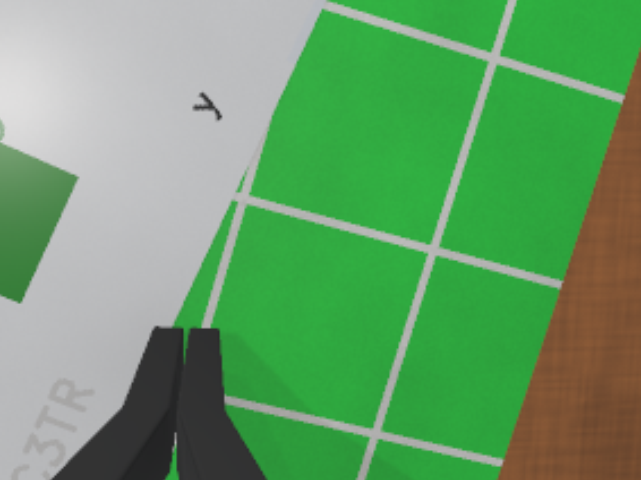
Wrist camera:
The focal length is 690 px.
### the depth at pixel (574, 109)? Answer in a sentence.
That's 5.7 inches.

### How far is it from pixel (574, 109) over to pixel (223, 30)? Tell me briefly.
Approximately 2.9 inches.

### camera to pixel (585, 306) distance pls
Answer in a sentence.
Pixel (585, 306) sits about 6.2 inches away.

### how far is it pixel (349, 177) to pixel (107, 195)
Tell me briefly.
Close to 1.9 inches.

